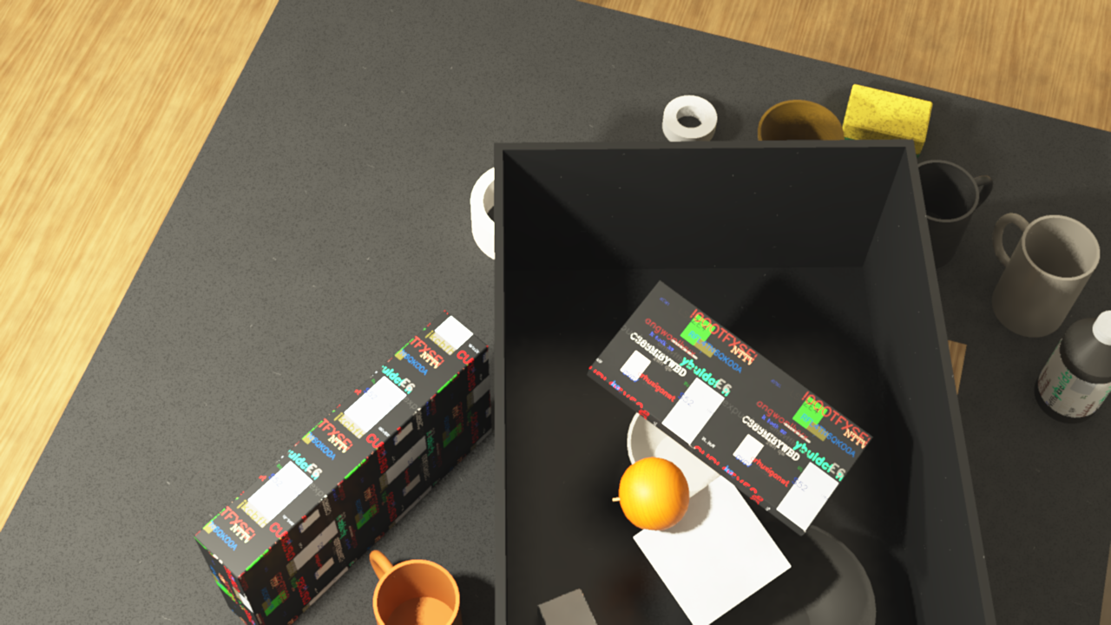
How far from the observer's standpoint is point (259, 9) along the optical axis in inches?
113.28

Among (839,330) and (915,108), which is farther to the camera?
(915,108)

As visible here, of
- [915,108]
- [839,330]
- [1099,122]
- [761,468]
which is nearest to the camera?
[761,468]

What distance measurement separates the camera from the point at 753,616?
145.5 centimetres

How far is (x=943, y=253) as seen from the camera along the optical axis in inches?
64.33

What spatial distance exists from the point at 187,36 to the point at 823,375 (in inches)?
65.97

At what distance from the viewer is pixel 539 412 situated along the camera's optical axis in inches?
61.55

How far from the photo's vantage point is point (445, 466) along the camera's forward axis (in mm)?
1513

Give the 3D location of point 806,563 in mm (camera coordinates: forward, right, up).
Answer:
(1464, 238, -238)

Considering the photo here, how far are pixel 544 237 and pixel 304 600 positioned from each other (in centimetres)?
43.9

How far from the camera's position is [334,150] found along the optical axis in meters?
1.73

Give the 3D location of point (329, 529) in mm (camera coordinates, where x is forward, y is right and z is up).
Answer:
(1376, -201, -193)

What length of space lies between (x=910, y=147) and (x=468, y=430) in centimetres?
50.2

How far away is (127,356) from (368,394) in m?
0.35

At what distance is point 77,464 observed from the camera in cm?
152.9

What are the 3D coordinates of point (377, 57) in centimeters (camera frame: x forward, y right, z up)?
(179.3, -20.7, 29.6)

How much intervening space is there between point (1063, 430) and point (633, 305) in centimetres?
45.6

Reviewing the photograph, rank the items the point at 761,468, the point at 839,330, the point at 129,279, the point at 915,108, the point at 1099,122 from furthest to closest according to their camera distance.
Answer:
the point at 1099,122
the point at 129,279
the point at 915,108
the point at 839,330
the point at 761,468

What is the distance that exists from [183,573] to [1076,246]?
947 millimetres

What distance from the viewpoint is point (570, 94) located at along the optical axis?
5.811 feet

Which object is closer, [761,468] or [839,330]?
[761,468]

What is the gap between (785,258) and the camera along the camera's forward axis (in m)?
1.64

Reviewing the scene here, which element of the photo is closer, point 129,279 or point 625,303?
point 625,303
